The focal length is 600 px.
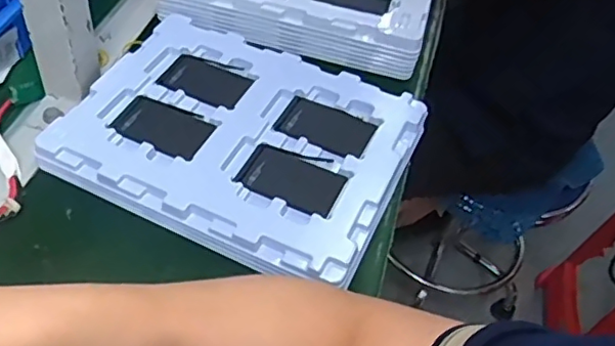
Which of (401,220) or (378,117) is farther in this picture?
(401,220)

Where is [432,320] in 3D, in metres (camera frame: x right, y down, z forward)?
(0.072, 0.086, 0.353)

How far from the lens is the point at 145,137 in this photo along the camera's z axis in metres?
0.498

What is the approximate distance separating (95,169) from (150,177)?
1.83 inches

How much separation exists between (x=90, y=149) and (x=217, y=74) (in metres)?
0.145

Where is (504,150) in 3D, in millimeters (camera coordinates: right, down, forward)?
(273, -30, 857)

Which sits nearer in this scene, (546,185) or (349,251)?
(349,251)

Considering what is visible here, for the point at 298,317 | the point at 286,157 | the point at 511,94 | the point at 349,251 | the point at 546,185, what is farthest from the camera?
the point at 546,185

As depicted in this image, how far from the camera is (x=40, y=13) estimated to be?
1.547ft

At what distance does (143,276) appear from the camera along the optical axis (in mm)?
459

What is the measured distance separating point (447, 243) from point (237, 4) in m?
0.800

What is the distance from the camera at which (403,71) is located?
2.015 feet

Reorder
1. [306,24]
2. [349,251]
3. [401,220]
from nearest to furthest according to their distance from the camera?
[349,251] → [306,24] → [401,220]

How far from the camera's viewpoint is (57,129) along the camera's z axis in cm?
48.7

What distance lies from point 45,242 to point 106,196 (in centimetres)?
5.9

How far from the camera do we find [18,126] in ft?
1.712

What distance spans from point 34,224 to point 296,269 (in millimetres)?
212

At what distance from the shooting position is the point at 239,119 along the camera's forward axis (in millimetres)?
522

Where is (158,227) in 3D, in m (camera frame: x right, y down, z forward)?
(-0.120, 0.044, 0.471)

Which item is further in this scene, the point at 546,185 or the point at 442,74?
the point at 546,185

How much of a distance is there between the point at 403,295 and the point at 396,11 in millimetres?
768

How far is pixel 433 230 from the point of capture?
4.127 ft

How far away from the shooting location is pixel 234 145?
0.500m
